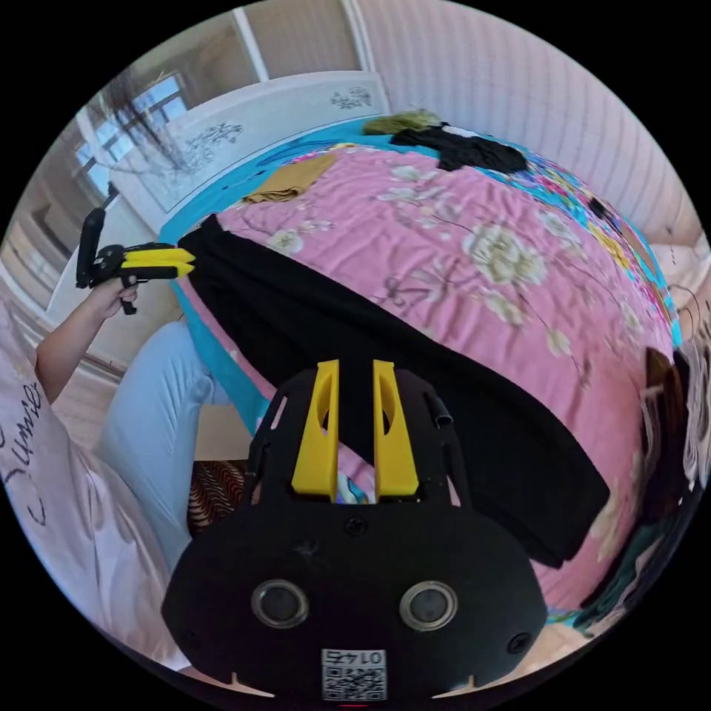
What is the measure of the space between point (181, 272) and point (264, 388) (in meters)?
0.49

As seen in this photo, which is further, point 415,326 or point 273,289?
point 273,289

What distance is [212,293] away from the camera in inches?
14.48

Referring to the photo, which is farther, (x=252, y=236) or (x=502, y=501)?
(x=252, y=236)

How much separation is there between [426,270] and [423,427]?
0.989ft

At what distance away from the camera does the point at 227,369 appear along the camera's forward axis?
348mm

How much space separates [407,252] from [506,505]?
1.321 ft

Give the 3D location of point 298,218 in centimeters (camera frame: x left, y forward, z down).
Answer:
(13.7, 39.5, -33.2)

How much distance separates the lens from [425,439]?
7.3cm

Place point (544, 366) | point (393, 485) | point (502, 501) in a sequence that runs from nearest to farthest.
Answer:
point (393, 485) < point (502, 501) < point (544, 366)

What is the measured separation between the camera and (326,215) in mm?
390

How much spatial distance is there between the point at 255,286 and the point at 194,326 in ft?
0.70

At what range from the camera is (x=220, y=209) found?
1.802 ft

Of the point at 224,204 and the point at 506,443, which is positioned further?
the point at 224,204

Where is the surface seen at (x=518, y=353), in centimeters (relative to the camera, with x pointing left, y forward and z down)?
(-21.6, 23.2, -1.5)

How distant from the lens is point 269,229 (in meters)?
0.40

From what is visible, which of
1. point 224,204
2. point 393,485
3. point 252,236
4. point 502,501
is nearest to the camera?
point 393,485

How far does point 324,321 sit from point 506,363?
257mm

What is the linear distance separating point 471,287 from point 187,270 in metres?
0.68

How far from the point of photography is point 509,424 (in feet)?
0.67

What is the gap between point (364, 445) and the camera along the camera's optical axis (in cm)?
22.9

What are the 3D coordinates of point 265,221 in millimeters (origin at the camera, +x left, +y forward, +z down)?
(230, 415, -354)

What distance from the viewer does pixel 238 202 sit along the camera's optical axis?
51.4 cm
